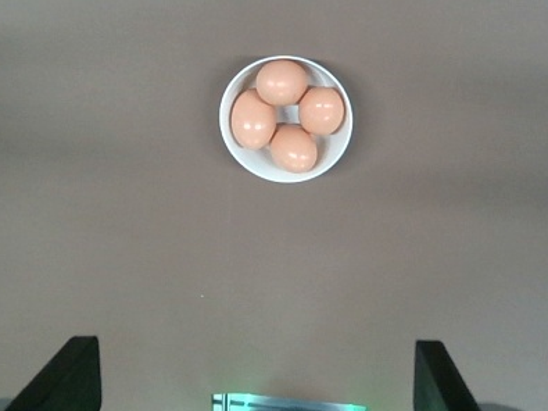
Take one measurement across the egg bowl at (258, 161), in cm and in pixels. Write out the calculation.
Physical span ≈ 12.1 cm
Edge pixels: (219, 119), (353, 119)
Span in the image = 353 - 219 = 134 px
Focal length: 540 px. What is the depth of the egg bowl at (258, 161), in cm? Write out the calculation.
Distance = focal length · physical span / span in the image = 540 · 12.1 / 134 = 48.8 cm
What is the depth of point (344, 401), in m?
0.663
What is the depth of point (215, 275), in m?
0.603
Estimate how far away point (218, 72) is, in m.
0.514
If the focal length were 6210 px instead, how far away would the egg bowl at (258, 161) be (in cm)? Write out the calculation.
Distance = focal length · physical span / span in the image = 6210 · 12.1 / 134 = 560.8 cm
